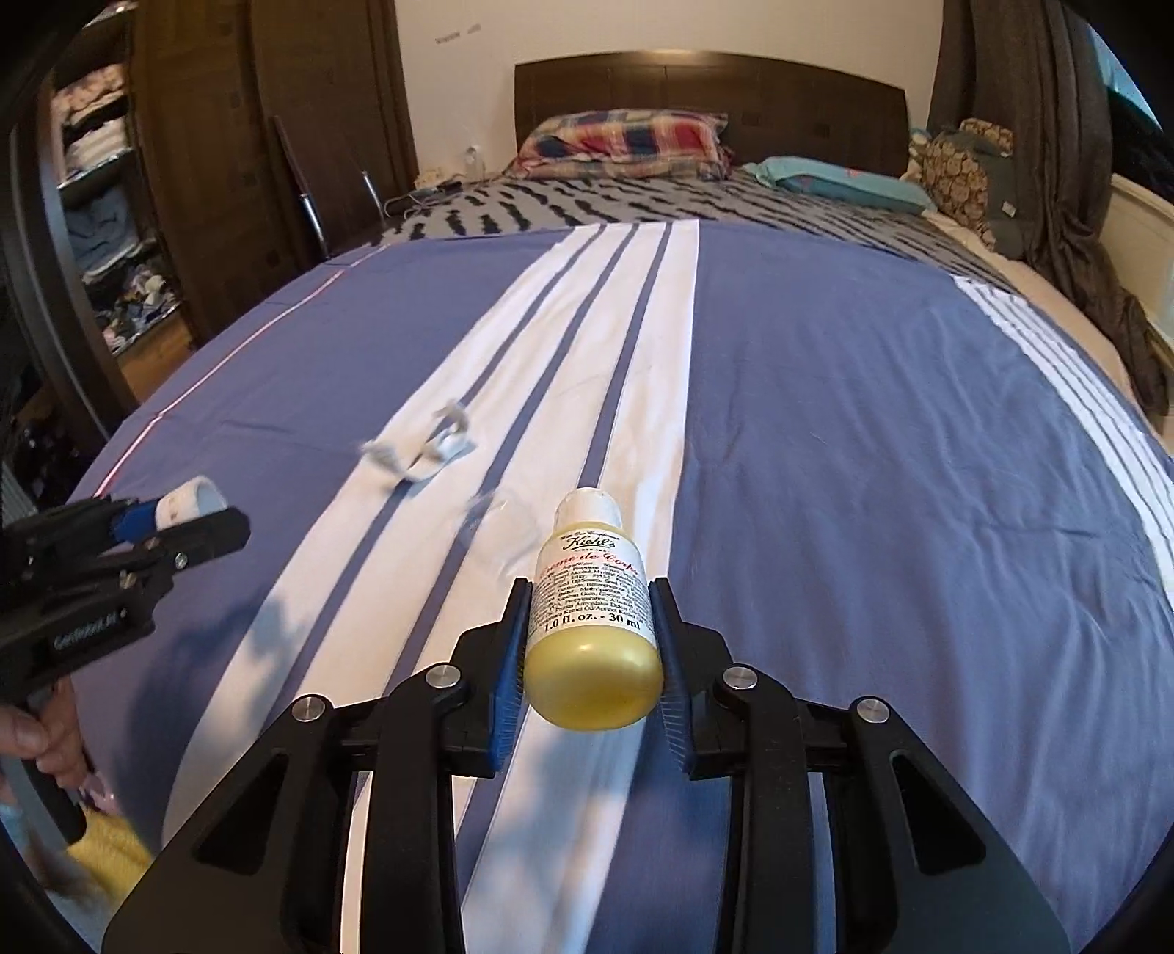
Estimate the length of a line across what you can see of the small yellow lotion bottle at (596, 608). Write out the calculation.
Physical span ≈ 2.7 cm
Edges: (529, 620), (650, 600)
Span in pixels = sqrt((650 - 529)^2 + (620 - 600)^2) = 123 px
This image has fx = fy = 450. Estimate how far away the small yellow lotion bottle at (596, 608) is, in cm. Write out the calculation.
Depth = focal length * physical span / span in pixels = 450 * 2.7 / 123 = 9.9 cm
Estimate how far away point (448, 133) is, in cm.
144.6
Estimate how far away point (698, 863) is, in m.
0.103
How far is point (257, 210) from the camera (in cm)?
96.3
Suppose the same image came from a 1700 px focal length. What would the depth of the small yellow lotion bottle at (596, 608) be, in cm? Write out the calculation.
Depth = focal length * physical span / span in pixels = 1700 * 2.7 / 123 = 37.3 cm
